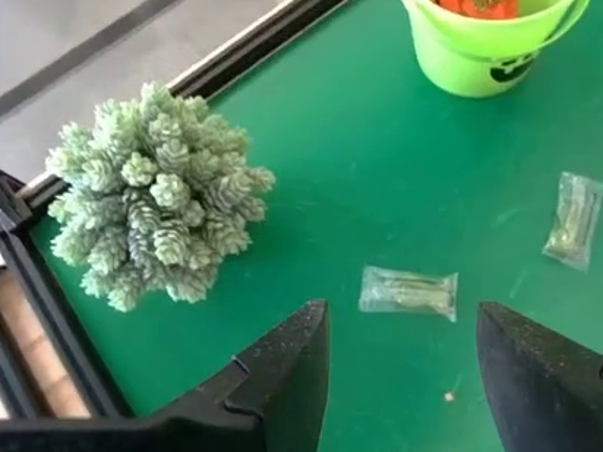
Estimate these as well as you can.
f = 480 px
1. what is distance of the point at <3, 369> to the camera
Reply in plain English.
Roughly 0.419 metres.
2. Tell me the distance from the viewpoint to the point at <327, 68>. Reply in plain English.
Around 0.462 metres.
3. Quick one: depth of the point at <176, 103>? Reply in plain English.
Its depth is about 0.354 metres.
